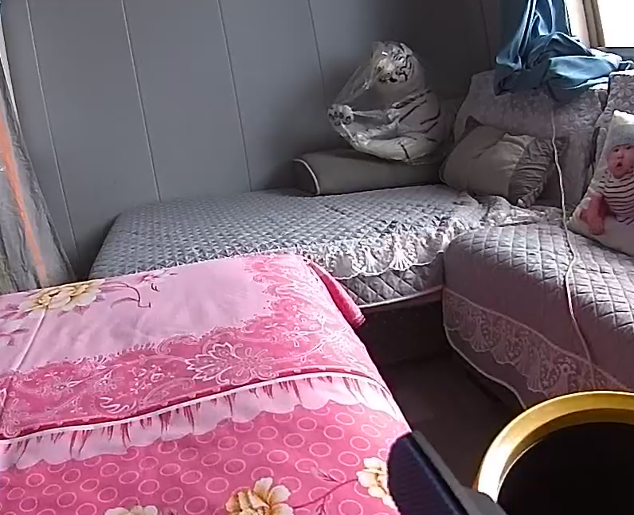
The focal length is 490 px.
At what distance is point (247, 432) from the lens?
1.110ft

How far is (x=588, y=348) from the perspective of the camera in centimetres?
79.4

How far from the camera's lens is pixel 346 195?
6.173 ft

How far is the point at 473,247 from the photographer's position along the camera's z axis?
119.1 cm

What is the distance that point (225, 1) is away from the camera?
74.45 inches

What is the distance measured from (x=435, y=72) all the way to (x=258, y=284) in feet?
6.45

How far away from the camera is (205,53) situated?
1.92m

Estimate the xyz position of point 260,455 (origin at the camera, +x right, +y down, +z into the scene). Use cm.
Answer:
(-3.5, 13.3, 31.0)

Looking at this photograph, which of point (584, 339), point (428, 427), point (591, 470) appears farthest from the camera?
point (428, 427)

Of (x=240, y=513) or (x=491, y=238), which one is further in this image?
(x=491, y=238)

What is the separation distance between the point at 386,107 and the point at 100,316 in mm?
1657

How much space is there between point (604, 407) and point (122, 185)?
6.392 ft

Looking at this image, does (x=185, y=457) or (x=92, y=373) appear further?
(x=92, y=373)

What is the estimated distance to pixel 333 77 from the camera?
212.8cm

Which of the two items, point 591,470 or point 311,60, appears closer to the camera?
point 591,470

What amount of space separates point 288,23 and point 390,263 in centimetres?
131.2

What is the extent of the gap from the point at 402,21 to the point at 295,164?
93.4 cm

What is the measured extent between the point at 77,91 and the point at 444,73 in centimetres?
170.3

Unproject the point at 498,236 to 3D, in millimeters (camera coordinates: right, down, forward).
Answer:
(479, -63, 1223)

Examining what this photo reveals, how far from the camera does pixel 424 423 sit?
121.1 cm

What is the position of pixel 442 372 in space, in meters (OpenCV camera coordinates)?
(0.386, 0.330, 1.408)

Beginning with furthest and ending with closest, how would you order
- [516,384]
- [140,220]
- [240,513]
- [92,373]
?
[140,220] > [516,384] > [92,373] > [240,513]

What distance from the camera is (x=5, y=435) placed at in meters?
0.34
